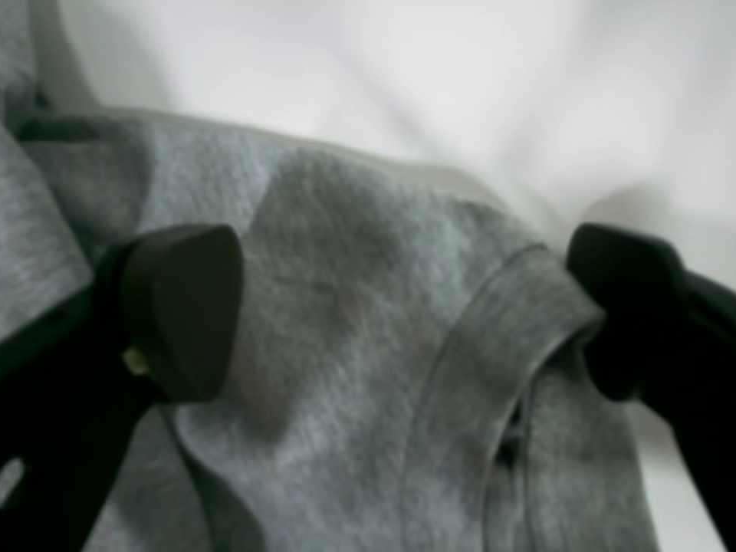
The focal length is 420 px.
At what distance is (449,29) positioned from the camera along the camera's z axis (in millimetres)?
128

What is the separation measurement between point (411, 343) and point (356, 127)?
0.076 meters

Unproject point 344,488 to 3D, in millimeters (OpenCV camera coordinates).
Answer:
(-5, 47, 94)

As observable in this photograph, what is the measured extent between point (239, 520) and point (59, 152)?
0.342 feet

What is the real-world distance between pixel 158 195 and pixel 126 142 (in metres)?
0.017

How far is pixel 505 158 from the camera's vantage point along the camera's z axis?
12.0 cm

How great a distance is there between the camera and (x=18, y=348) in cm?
5.9

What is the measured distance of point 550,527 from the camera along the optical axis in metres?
0.080

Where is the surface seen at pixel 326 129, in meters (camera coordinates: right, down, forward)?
(-0.013, -0.047, 0.138)

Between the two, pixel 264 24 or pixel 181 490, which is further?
pixel 264 24

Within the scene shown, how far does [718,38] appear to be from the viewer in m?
0.105

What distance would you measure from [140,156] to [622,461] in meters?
0.136

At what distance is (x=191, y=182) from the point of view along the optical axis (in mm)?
112

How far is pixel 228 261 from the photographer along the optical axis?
91 millimetres

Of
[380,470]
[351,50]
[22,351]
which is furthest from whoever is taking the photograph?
[351,50]

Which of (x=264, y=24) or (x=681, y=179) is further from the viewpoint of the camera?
(x=264, y=24)

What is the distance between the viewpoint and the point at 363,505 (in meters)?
0.093

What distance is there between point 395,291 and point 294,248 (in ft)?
0.091

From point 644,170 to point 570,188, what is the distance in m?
0.019

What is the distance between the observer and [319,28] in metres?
0.142

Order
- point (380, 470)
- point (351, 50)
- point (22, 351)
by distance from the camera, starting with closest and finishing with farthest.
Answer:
1. point (22, 351)
2. point (380, 470)
3. point (351, 50)

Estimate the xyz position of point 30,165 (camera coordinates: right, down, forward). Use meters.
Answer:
(-0.079, -0.026, 0.105)

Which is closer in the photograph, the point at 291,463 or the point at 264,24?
the point at 291,463
